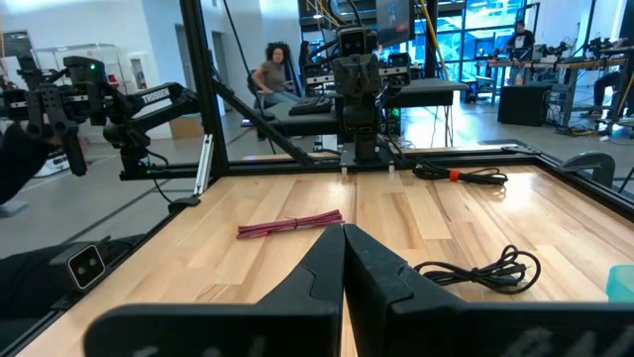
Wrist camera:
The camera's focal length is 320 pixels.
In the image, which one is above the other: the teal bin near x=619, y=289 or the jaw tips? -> the jaw tips
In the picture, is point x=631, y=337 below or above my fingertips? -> below
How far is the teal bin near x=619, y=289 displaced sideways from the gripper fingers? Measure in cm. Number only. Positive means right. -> 23.0
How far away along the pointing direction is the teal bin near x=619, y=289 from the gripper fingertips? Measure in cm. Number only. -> 11.0
